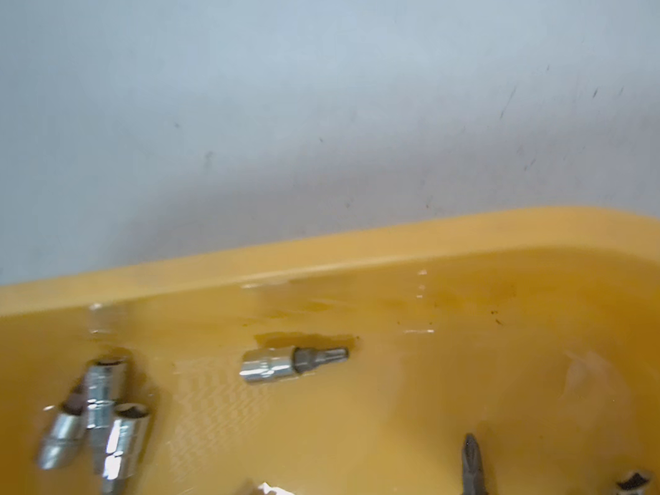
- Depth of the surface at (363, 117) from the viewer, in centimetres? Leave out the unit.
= 14.1
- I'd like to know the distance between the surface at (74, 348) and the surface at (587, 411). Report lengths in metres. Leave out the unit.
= 0.162
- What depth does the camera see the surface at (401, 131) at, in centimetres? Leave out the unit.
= 13.6
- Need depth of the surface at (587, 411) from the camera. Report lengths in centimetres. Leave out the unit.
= 10.4
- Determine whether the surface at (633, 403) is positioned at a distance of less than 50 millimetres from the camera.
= nope
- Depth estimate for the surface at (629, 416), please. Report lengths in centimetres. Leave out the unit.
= 10.0
